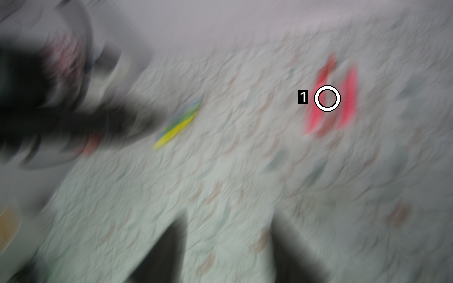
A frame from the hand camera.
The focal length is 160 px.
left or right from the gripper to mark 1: Right
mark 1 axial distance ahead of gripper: 8.1 in
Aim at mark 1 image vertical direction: Up
